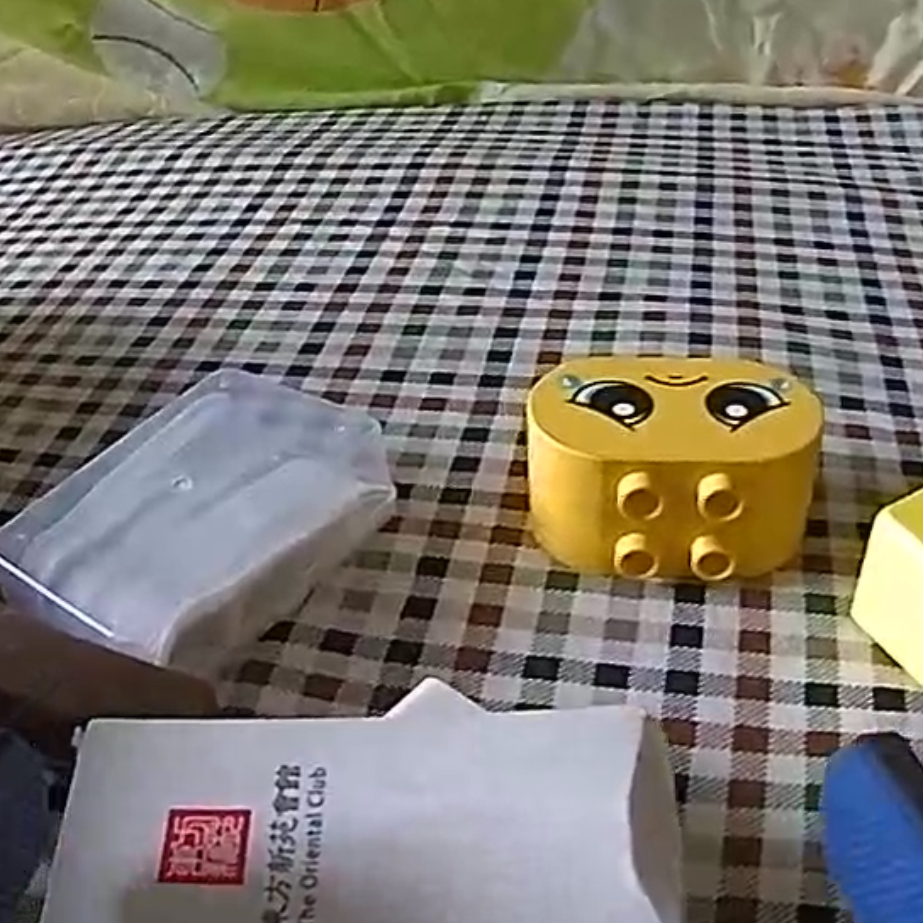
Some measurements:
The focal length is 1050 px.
(1) After rotating the frame by 180°, which direction from the brown bar, right or left, would you look to find the yellow face brick at <671, 470>?
Solution: left
(2) For someone facing the lens head-on, which arm, right or left, would have to reach across their body to touch the brown bar?
Solution: left
